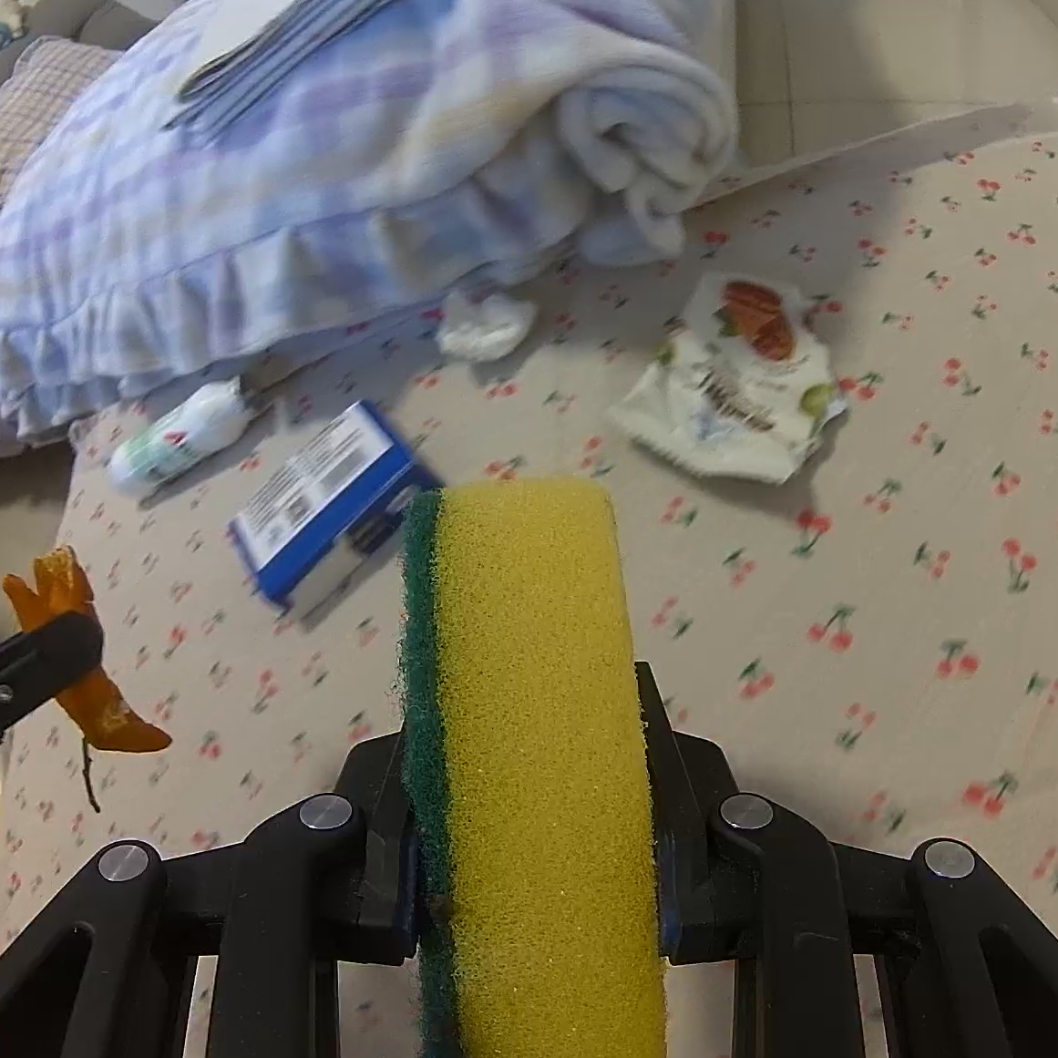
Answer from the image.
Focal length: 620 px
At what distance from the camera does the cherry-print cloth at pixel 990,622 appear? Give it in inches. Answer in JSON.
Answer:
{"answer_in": 6.8}
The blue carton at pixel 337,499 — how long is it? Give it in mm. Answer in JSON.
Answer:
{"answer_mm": 91}
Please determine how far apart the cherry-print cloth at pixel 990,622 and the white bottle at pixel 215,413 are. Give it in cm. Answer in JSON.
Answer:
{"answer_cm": 38.1}
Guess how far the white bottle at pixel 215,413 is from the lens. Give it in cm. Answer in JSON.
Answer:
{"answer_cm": 31.6}
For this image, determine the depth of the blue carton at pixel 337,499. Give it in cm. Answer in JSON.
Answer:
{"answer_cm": 26.6}
